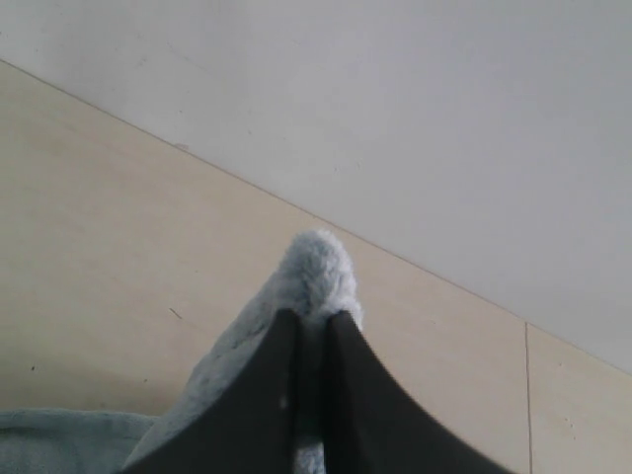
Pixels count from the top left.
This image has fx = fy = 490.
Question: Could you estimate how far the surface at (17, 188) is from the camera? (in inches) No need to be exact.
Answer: The camera is 23 in from the surface at (17, 188).

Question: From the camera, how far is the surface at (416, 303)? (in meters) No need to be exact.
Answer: Estimated at 0.70 m.

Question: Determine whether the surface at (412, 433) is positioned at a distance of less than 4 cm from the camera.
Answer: no

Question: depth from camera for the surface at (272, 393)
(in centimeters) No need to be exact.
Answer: Maybe 8 cm.

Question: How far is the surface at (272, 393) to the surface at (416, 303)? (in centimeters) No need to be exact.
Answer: 65 cm

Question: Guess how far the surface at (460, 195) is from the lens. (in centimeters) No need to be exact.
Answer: 63 cm or so.

